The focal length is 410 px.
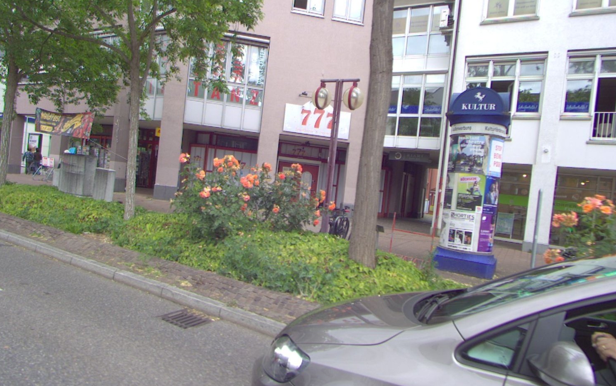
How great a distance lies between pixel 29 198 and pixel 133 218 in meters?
2.92

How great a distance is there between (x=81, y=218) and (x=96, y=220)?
1.16ft

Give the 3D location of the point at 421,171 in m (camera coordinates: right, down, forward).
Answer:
(7.41, -1.35, 27.22)

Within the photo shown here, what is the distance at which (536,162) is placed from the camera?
48.4 feet

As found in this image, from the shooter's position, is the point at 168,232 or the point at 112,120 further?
the point at 112,120

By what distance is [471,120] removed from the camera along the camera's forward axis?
9520 millimetres

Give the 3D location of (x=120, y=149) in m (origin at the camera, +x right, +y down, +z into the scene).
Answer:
(-8.46, -1.91, 18.14)

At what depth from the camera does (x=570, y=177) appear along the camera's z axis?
17.9 m

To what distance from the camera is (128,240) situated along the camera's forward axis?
22.5ft

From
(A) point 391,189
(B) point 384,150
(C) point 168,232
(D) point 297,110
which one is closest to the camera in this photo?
(B) point 384,150

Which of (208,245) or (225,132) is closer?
(208,245)

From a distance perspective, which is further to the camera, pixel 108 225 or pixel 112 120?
pixel 112 120

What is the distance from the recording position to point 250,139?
2075 centimetres

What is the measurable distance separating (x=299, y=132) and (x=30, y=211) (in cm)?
1156

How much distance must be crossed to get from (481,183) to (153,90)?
14047 millimetres

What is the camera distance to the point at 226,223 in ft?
20.4

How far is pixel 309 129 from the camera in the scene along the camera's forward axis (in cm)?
1827

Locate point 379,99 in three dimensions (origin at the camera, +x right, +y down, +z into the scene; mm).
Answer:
(1039, -1317, 6013)

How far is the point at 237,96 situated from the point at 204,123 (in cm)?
181

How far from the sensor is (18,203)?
29.9ft

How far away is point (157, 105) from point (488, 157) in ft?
45.0

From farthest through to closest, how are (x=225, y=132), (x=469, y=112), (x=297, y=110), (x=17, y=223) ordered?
1. (x=225, y=132)
2. (x=297, y=110)
3. (x=469, y=112)
4. (x=17, y=223)

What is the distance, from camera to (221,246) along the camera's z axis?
627cm
